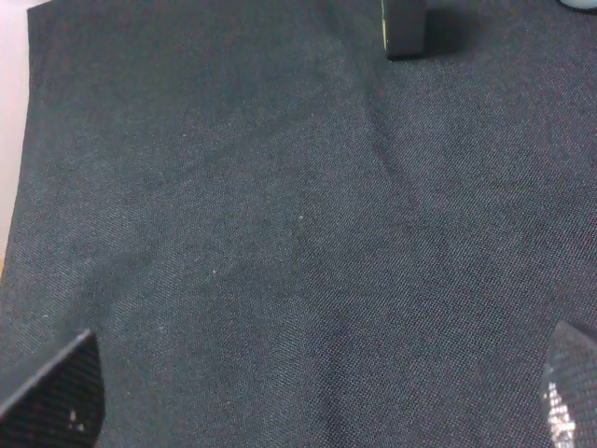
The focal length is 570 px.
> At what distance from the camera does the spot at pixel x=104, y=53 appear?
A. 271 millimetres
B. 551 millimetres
B. 551 millimetres
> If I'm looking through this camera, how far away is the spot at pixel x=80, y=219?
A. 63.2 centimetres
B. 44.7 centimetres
B. 44.7 centimetres
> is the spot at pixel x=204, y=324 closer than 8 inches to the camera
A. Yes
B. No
B. No
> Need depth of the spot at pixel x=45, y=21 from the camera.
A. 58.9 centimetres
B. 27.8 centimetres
A. 58.9 centimetres
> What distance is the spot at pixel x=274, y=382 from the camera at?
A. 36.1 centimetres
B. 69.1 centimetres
A. 36.1 centimetres
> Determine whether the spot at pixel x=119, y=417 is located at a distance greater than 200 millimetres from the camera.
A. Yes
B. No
A. Yes
